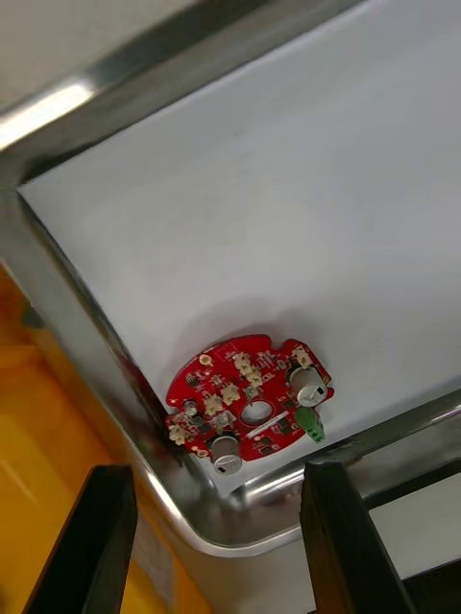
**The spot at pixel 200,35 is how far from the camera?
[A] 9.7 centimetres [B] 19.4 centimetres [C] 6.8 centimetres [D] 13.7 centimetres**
[D] 13.7 centimetres

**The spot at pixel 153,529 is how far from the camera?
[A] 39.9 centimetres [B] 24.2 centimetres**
[B] 24.2 centimetres

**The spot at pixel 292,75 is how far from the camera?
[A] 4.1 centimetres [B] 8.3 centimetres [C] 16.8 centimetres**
[C] 16.8 centimetres

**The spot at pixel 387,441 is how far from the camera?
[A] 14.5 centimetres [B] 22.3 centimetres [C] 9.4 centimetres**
[B] 22.3 centimetres

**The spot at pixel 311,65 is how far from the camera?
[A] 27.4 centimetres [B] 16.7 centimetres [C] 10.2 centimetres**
[B] 16.7 centimetres

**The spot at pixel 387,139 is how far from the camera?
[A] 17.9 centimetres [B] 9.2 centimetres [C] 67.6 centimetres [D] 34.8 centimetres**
[A] 17.9 centimetres

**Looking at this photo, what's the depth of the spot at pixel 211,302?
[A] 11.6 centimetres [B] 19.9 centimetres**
[B] 19.9 centimetres

